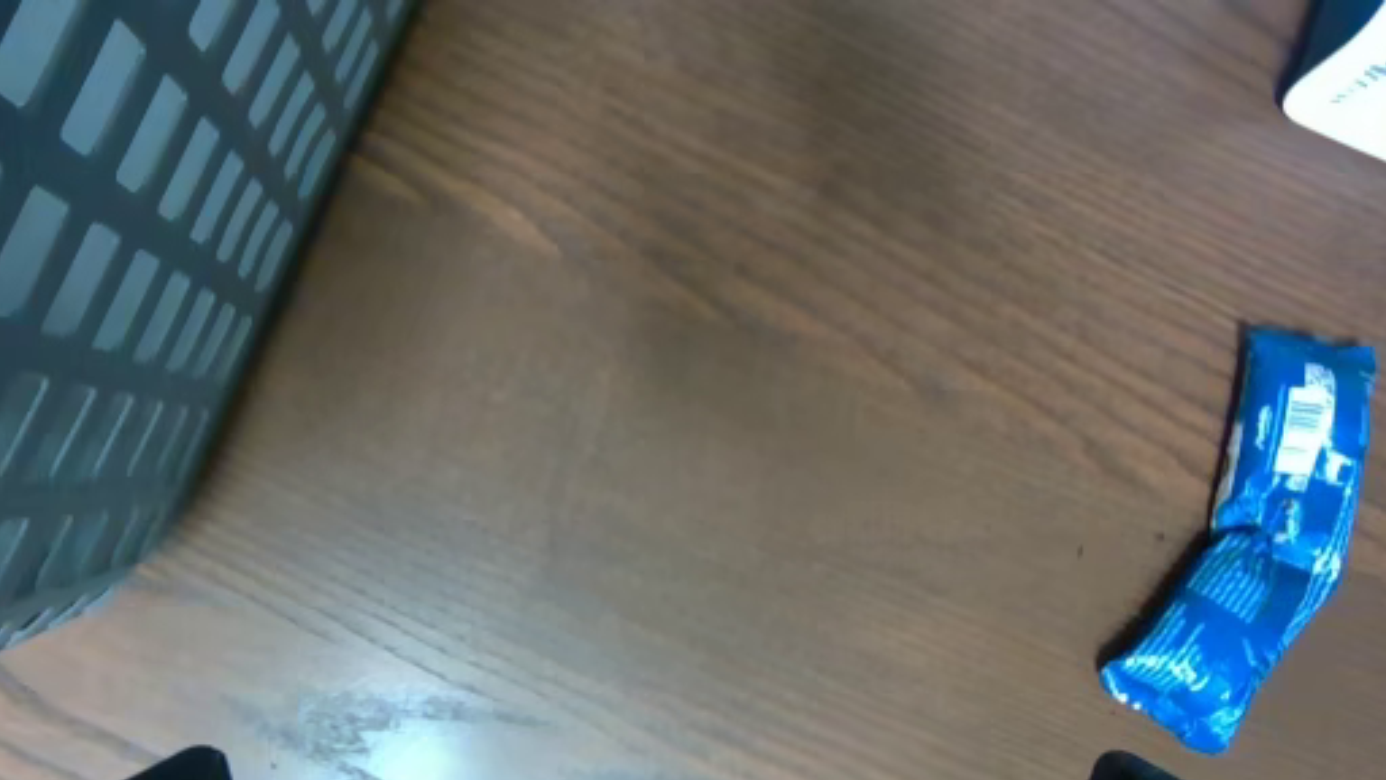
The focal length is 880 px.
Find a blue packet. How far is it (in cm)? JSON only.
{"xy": [1260, 580], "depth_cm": 36.6}
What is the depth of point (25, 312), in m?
0.179
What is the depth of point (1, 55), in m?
0.145
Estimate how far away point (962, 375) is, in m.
0.381
